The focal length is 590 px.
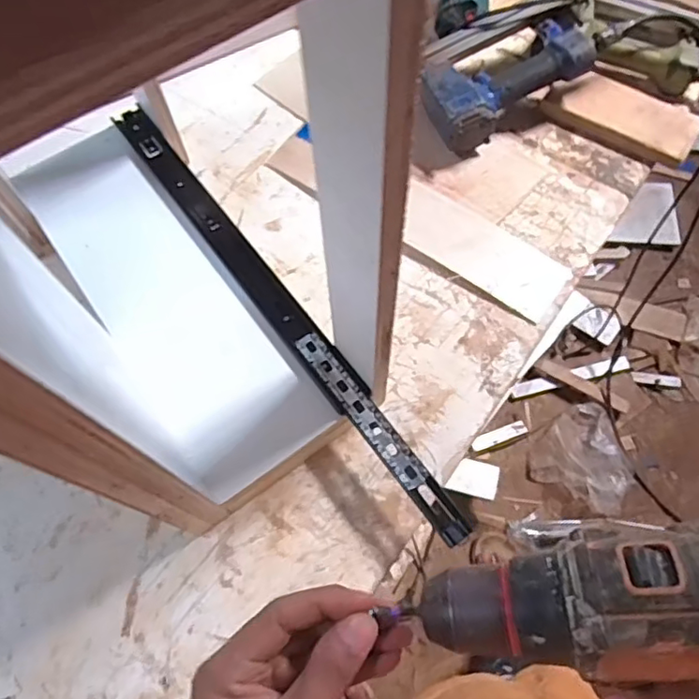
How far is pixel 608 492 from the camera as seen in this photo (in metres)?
1.266

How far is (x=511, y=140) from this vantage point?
0.721 m

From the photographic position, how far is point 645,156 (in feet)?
2.318

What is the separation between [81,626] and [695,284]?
157.3 cm

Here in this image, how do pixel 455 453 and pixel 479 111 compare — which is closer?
pixel 455 453

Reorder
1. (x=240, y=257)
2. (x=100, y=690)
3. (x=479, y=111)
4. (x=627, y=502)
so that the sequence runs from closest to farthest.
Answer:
(x=100, y=690)
(x=240, y=257)
(x=479, y=111)
(x=627, y=502)

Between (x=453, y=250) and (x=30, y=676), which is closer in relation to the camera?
(x=30, y=676)

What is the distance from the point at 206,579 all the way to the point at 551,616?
36.5 cm

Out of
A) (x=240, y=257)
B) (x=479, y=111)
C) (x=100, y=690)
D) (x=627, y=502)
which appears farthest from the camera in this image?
(x=627, y=502)

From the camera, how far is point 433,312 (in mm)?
631

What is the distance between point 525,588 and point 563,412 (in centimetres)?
118.2

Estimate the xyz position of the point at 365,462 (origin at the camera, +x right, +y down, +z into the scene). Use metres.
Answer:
(0.016, 0.109, 0.567)

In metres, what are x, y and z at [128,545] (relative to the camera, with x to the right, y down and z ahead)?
(-0.202, 0.180, 0.535)

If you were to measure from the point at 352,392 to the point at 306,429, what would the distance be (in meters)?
0.054

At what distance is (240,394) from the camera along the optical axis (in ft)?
1.791

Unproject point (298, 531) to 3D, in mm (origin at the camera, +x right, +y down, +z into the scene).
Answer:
(-47, 168, 539)

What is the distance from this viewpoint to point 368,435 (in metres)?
0.522

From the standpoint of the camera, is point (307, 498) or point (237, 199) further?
point (237, 199)

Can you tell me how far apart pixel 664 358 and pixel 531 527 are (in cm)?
53.0

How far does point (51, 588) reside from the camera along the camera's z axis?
1.717 feet

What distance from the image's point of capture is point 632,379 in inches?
55.14

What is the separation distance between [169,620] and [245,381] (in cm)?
22.0

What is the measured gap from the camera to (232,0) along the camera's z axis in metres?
0.153
